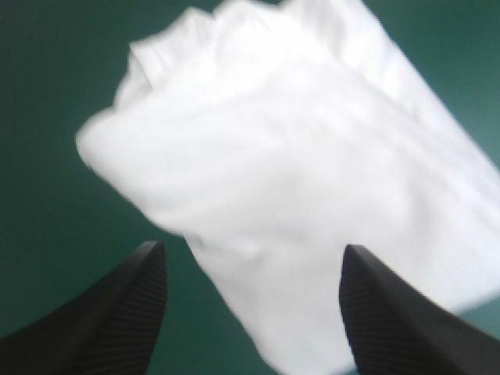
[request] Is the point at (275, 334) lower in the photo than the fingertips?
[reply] yes
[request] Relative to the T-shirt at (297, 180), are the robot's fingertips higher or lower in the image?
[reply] lower
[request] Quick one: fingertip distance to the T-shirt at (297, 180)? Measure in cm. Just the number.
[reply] 13.7
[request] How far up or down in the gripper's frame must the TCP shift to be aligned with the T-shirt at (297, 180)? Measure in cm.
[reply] 2.3 down
